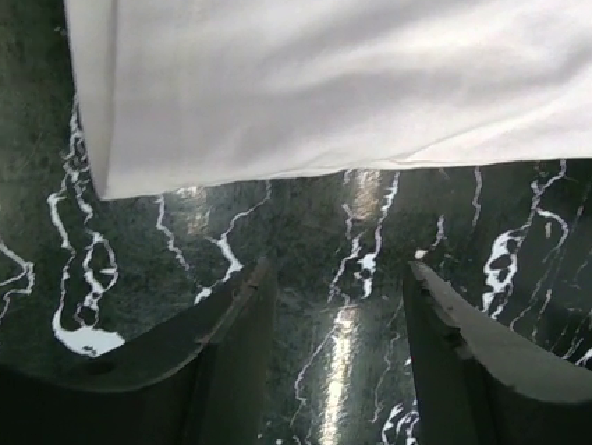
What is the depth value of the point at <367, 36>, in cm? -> 20.4 cm.
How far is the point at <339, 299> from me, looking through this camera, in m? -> 0.274 m.
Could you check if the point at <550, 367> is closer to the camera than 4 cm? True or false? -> False.
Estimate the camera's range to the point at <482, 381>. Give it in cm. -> 7.4 cm.
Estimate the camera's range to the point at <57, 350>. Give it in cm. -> 22.9 cm.
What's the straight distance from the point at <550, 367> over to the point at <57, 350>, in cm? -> 20.4 cm.
